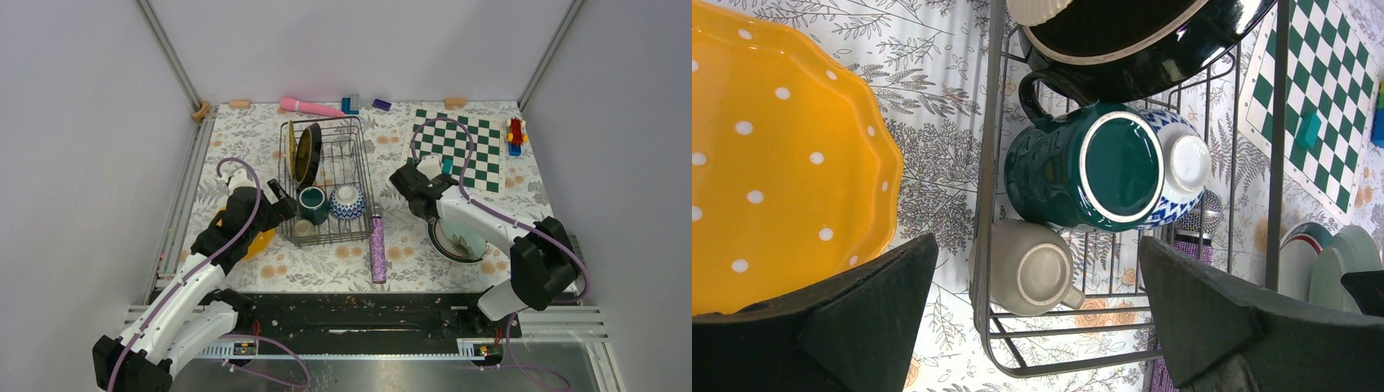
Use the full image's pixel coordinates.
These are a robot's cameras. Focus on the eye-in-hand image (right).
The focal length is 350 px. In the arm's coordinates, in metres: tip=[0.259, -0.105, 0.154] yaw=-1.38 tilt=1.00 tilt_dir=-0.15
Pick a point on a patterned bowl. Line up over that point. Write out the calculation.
Patterned bowl: at (1181, 163)
Where the gripper would land: (950, 230)
Offset right in the image: about 0.167 m
Offset up in the image: about 0.055 m
Image right, in the arm's axes = (cos(yaw), sin(yaw)) = (cos(-1.38), sin(-1.38)) = (0.190, -0.982)
Image up, in the arm's axes = (-sin(yaw), cos(yaw)) = (0.982, 0.190)
Move = offset right * image right + offset up * image up = 0.167 * (0.190, -0.982) + 0.055 * (0.982, 0.190) = (0.086, -0.154) m
New position = tip + move = (0.259, -0.105) + (0.086, -0.154) = (0.345, -0.259) m
Distance to move = sqrt(0.086^2 + (-0.154)^2) = 0.176 m
Lined up to begin with (within 0.02 m)? 0.176 >= 0.02, so no
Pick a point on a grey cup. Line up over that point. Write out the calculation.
Grey cup: at (1030, 270)
Where the gripper would land: (950, 230)
Offset right in the image: about 0.033 m
Offset up in the image: about -0.022 m
Image right, in the arm's axes = (cos(yaw), sin(yaw)) = (cos(-1.38), sin(-1.38)) = (0.190, -0.982)
Image up, in the arm's axes = (-sin(yaw), cos(yaw)) = (0.982, 0.190)
Move = offset right * image right + offset up * image up = 0.033 * (0.190, -0.982) + (-0.022) * (0.982, 0.190) = (-0.015, -0.037) m
New position = tip + move = (0.259, -0.105) + (-0.015, -0.037) = (0.244, -0.142) m
Distance to move = sqrt((-0.015)^2 + (-0.037)^2) = 0.040 m
Lined up to begin with (within 0.02 m)? 0.040 >= 0.02, so no
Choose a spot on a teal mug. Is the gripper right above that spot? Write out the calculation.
Teal mug: at (1076, 167)
Where the gripper would land: (950, 230)
Offset right in the image: about 0.043 m
Offset up in the image: about 0.040 m
Image right, in the arm's axes = (cos(yaw), sin(yaw)) = (cos(-1.38), sin(-1.38)) = (0.190, -0.982)
Image up, in the arm's axes = (-sin(yaw), cos(yaw)) = (0.982, 0.190)
Move = offset right * image right + offset up * image up = 0.043 * (0.190, -0.982) + 0.040 * (0.982, 0.190) = (0.047, -0.035) m
New position = tip + move = (0.259, -0.105) + (0.047, -0.035) = (0.306, -0.140) m
Distance to move = sqrt(0.047^2 + (-0.035)^2) = 0.059 m
Lined up (within 0.02 m)? 0.059 >= 0.02, so no
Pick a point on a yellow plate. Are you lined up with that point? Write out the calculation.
Yellow plate: at (782, 155)
Where the gripper would land: (950, 230)
Offset right in the image: about -0.111 m
Offset up in the image: about 0.049 m
Image right, in the arm's axes = (cos(yaw), sin(yaw)) = (cos(-1.38), sin(-1.38)) = (0.190, -0.982)
Image up, in the arm's axes = (-sin(yaw), cos(yaw)) = (0.982, 0.190)
Move = offset right * image right + offset up * image up = -0.111 * (0.190, -0.982) + 0.049 * (0.982, 0.190) = (0.027, 0.118) m
New position = tip + move = (0.259, -0.105) + (0.027, 0.118) = (0.286, 0.013) m
Distance to move = sqrt(0.027^2 + 0.118^2) = 0.121 m
Lined up (within 0.02 m)? 0.121 >= 0.02, so no
